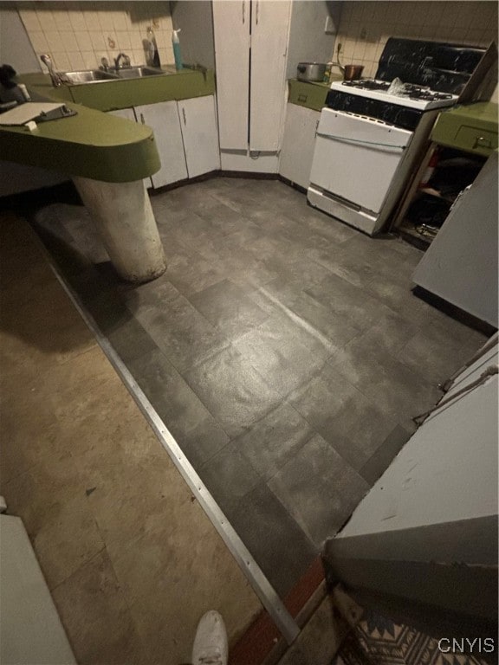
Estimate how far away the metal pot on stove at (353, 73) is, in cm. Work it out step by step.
Endpoints: (343, 69), (363, 69)
True span ≈ 16.0 cm
Span in the image = 363 - 343 = 20 px
Focal length ≈ 290 px
Distance from the camera = focal length * true span / span in the image = 290 * 16.0 / 20 = 232.0 cm
